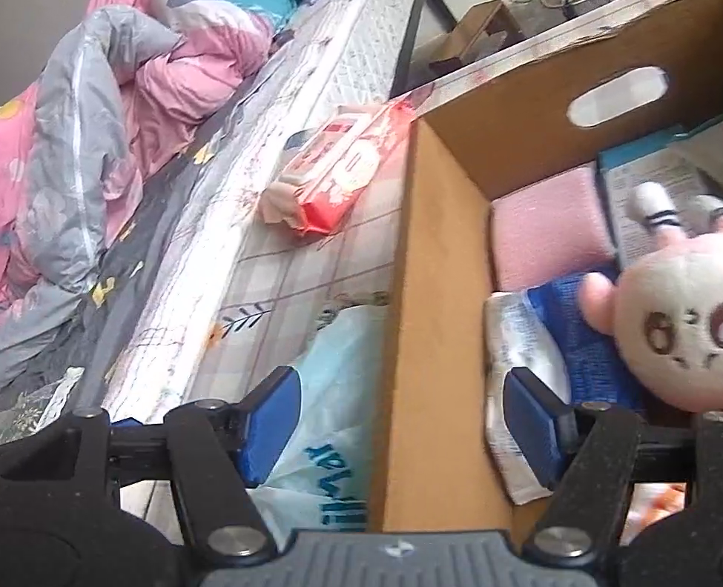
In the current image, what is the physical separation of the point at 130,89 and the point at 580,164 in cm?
112.2

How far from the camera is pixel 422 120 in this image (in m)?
0.39

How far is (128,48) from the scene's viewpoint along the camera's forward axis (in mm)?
1060

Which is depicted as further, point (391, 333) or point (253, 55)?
point (253, 55)

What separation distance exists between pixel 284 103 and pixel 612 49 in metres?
0.66

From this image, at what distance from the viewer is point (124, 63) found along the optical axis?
1086 millimetres

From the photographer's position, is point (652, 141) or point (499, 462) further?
point (652, 141)

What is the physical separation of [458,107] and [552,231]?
115 millimetres

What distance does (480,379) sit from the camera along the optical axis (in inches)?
12.79

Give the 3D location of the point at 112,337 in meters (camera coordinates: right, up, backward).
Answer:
(-0.351, -0.066, -0.726)

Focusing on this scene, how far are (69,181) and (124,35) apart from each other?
34.6 cm

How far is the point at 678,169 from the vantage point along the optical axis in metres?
0.33

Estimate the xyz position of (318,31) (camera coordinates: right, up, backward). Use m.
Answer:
(-0.097, 0.546, -1.071)

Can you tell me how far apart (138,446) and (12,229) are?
1386mm

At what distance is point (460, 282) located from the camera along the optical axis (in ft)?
1.14

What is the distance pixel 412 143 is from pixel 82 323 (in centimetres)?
81.0

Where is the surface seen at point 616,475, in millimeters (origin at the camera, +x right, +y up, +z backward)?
(36, -26, -70)

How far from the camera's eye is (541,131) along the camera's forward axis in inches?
15.32

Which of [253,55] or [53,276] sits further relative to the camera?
[253,55]

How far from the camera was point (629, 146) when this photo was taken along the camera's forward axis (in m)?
0.37

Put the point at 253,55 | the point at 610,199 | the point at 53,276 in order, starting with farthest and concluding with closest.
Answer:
the point at 253,55 → the point at 53,276 → the point at 610,199

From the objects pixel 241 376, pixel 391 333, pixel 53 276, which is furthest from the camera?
pixel 53 276

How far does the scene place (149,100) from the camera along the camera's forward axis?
3.787 feet
